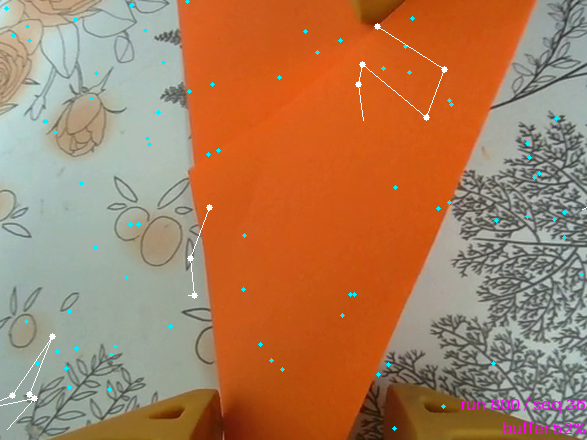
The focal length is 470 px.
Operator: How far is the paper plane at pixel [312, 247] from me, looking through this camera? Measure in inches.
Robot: 3.6 inches
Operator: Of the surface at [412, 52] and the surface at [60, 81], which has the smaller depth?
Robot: the surface at [412, 52]
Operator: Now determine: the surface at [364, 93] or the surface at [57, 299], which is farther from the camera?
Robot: the surface at [57, 299]
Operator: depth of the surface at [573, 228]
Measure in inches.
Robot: 3.9 inches
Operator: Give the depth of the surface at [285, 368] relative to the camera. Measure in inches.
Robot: 3.6 inches
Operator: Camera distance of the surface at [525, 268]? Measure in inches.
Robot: 3.9 inches
